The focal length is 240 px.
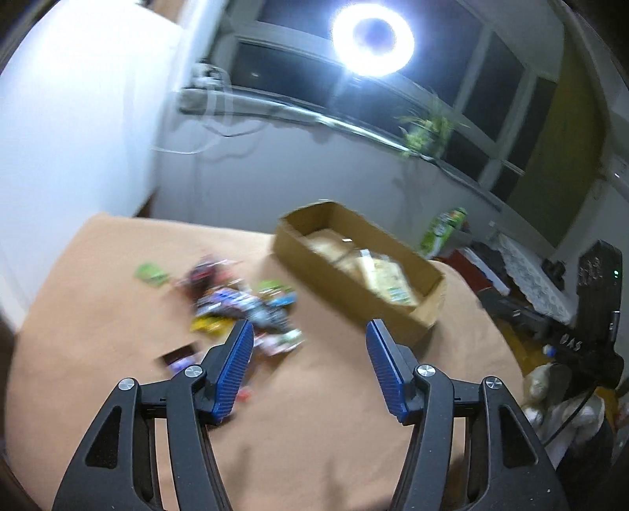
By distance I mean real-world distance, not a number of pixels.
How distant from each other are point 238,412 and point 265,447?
0.042 metres

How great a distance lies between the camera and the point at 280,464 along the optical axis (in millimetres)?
153

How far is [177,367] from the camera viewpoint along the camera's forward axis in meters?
0.168

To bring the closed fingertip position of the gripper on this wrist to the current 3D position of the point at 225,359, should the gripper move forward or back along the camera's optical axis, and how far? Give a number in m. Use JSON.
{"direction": "back", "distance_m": 0.048}

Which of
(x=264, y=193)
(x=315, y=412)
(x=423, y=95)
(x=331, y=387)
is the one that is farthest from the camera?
(x=423, y=95)

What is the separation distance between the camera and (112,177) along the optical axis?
0.346m

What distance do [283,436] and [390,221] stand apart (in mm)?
894

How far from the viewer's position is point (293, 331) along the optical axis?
0.870ft

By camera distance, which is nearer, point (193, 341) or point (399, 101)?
point (193, 341)

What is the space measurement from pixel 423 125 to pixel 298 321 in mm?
807

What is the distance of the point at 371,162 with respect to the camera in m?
0.752

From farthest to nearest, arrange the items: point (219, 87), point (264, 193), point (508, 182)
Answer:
point (508, 182), point (264, 193), point (219, 87)

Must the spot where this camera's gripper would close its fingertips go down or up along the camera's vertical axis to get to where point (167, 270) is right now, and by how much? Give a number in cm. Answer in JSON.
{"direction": "up", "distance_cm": 2.3}

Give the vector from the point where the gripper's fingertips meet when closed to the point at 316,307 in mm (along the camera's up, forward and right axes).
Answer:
(-27, 185, 8)

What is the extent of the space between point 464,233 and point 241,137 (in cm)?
96.0

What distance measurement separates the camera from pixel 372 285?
32.4 centimetres

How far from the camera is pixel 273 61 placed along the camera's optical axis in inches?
40.22

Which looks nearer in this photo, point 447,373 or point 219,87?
point 447,373

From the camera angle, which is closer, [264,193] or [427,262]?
[427,262]

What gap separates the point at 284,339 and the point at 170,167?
677 millimetres

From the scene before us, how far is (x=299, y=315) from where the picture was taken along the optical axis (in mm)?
297

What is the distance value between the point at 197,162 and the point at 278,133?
26.2 centimetres

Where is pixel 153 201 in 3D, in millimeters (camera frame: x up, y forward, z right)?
(204, 683, -538)

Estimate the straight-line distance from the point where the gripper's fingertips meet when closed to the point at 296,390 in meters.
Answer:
0.129

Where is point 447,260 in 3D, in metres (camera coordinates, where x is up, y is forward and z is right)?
(0.003, 0.885, 0.565)

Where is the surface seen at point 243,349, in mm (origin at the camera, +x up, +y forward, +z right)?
(-39, 99, -29)

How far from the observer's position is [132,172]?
44.2 cm
